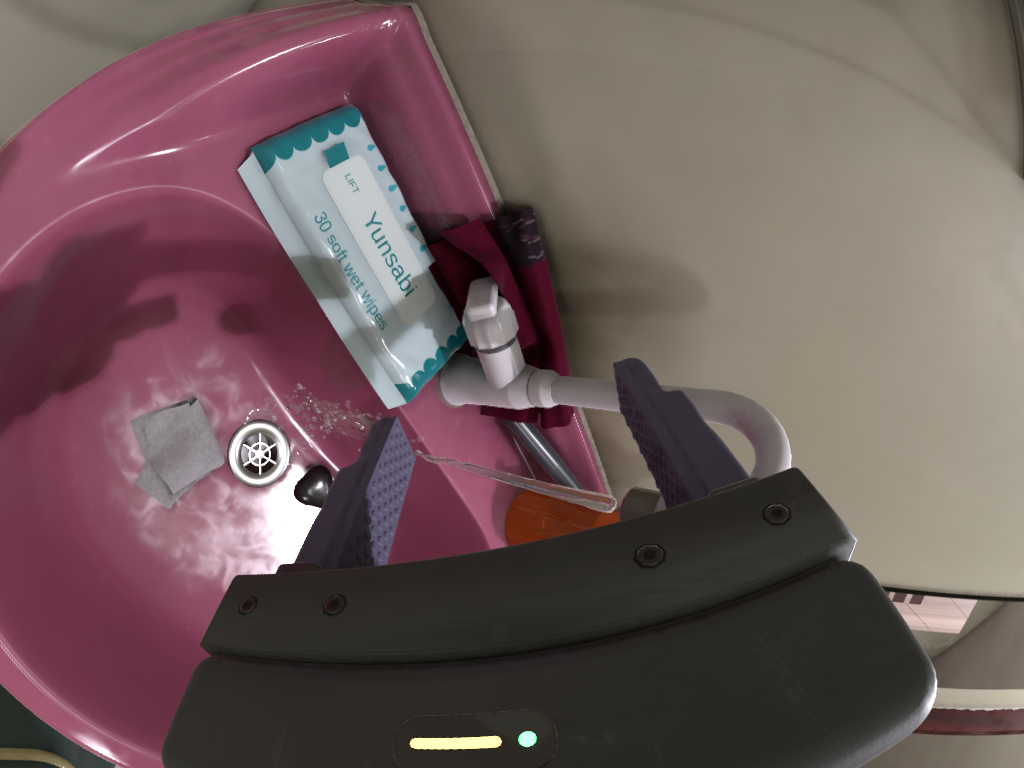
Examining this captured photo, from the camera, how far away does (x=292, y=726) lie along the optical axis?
3.8 centimetres

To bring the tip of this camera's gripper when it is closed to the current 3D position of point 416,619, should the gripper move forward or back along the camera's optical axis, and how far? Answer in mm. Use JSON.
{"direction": "back", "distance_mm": 98}

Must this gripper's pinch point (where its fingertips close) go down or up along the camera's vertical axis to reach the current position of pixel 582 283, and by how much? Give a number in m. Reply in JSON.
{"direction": "up", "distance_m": 0.072}

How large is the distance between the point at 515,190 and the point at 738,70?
143 mm

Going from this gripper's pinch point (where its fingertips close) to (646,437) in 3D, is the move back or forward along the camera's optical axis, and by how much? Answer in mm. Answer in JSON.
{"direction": "back", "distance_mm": 39}

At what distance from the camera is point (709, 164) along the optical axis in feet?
0.541

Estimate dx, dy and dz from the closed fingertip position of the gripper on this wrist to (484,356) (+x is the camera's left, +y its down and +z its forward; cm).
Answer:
(1.5, -2.6, 9.1)

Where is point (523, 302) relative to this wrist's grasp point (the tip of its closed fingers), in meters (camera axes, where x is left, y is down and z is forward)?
(-0.008, -0.061, 0.111)

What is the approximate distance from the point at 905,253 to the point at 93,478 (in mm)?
515

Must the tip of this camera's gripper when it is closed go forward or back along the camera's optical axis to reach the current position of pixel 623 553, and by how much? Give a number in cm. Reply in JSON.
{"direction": "back", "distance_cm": 9.5}

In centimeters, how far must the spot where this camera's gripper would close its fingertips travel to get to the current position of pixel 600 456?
23.7

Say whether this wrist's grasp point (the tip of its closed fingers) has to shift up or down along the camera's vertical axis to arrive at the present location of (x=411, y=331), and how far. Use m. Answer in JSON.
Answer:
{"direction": "up", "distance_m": 0.042}

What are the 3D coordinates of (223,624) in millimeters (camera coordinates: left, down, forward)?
(53, 45, 57)

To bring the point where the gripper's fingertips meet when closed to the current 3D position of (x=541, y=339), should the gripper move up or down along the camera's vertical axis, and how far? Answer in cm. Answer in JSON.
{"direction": "up", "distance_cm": 3.9}

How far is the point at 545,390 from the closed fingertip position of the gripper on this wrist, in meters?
0.092

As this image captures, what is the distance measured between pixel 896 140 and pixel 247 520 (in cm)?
51.3

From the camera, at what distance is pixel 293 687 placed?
44 mm

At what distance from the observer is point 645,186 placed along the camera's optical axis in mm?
191

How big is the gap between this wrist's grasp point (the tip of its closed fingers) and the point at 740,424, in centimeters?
10.7

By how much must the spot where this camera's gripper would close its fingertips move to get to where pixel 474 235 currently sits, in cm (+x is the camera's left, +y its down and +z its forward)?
(2.1, -9.6, 8.2)
